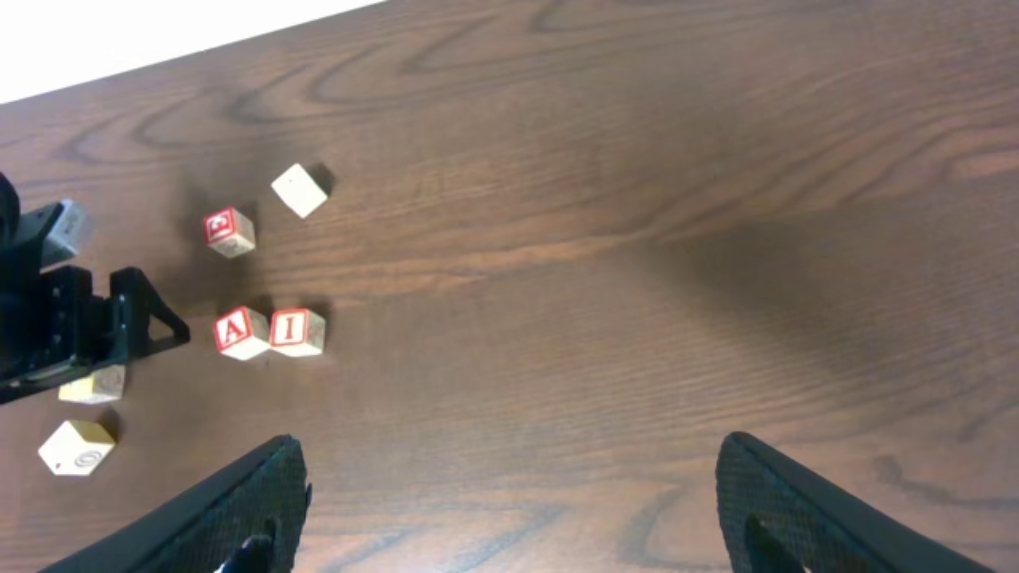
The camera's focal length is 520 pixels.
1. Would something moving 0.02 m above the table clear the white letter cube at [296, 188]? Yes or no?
no
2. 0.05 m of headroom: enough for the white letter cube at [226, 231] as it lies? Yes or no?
yes
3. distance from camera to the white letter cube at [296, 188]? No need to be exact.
0.45 m
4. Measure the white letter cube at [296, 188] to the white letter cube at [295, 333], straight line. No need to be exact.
0.13 m
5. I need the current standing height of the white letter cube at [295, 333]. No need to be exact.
0.03 m
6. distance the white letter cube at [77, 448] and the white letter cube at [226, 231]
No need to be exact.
0.20 m
